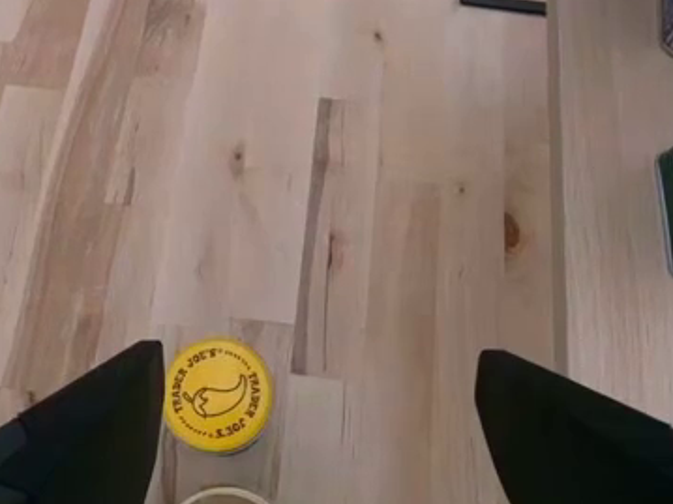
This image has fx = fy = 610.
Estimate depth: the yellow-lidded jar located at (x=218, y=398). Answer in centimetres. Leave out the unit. 25.3
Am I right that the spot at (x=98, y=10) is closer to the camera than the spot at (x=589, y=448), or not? No.
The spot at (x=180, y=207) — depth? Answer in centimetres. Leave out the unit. 39.6
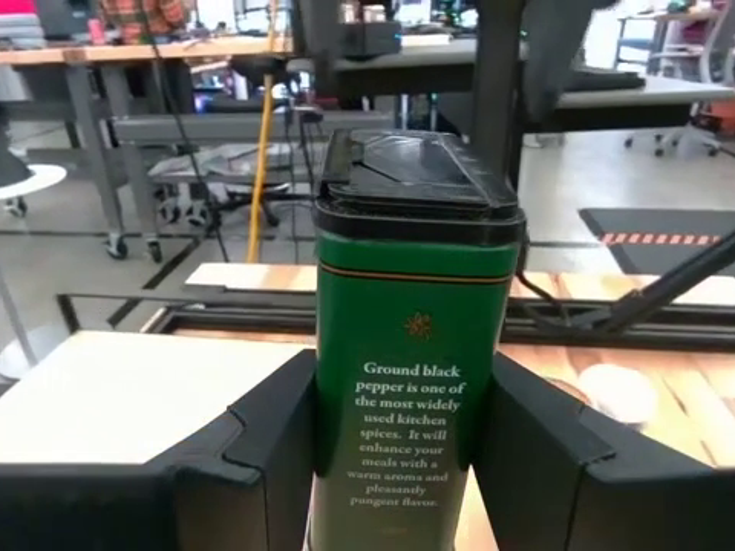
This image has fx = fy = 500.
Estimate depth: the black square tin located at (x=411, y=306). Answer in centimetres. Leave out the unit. 7.6
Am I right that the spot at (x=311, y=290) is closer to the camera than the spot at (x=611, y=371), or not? No.
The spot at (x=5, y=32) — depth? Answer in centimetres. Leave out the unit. 231.9
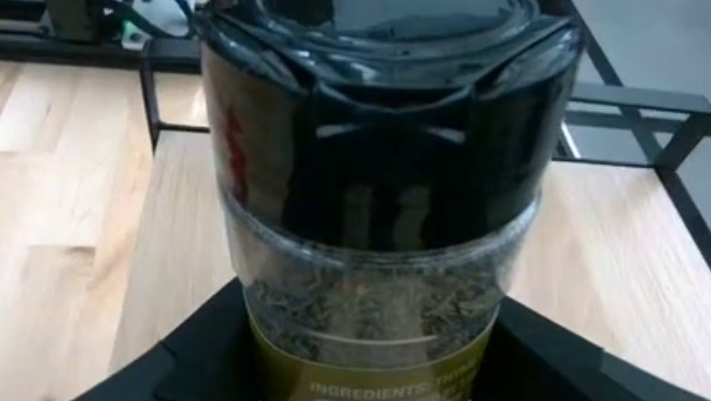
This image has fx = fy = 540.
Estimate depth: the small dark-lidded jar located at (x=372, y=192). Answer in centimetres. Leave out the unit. 5.4
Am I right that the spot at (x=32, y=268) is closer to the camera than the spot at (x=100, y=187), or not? Yes.
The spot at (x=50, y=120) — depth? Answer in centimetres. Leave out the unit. 37.5
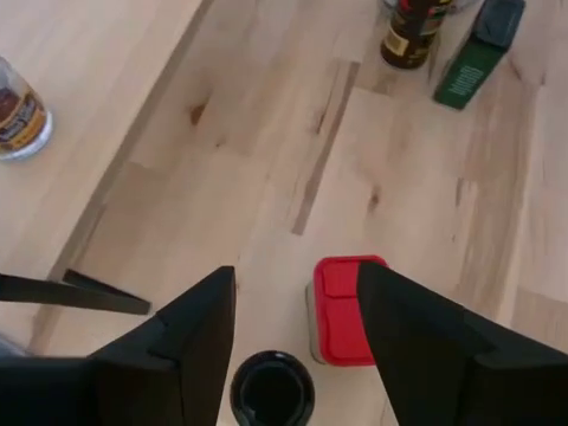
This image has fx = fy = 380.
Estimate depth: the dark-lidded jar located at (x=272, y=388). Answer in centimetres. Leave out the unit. 19.4
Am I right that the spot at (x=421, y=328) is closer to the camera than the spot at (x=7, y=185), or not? Yes.
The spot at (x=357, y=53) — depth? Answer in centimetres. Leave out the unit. 40.2
